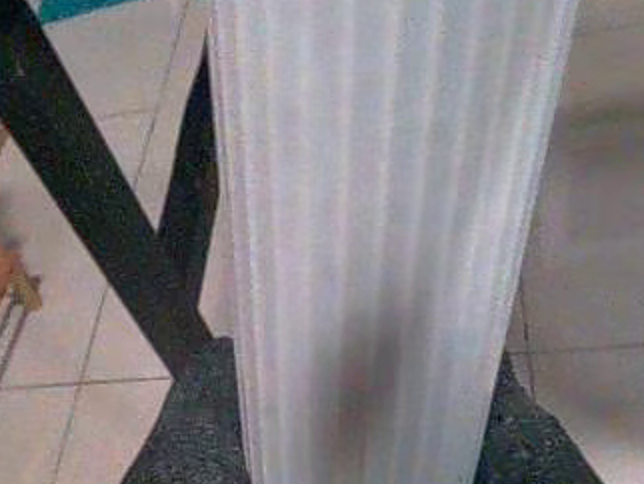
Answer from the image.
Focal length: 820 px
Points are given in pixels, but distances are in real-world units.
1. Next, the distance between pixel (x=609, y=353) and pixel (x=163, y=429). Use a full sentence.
From pixel (x=609, y=353) to pixel (x=163, y=429) it is 33.6in.
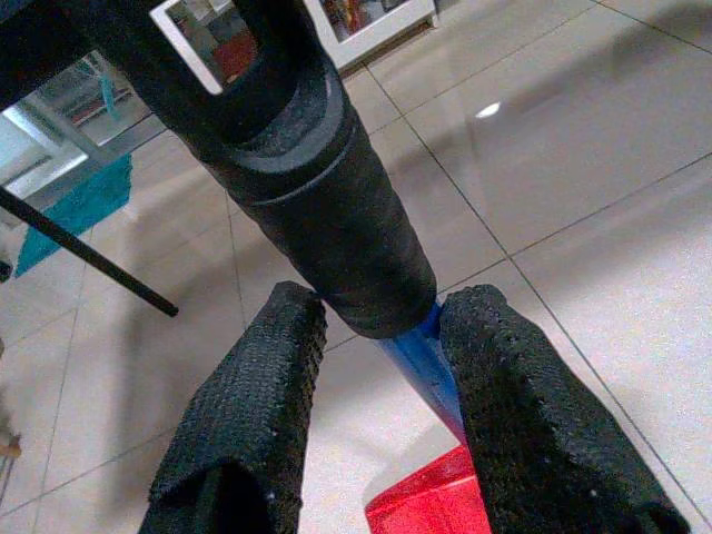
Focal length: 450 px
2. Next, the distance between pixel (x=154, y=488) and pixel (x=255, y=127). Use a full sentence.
From pixel (x=154, y=488) to pixel (x=255, y=127) it is 1.9in.
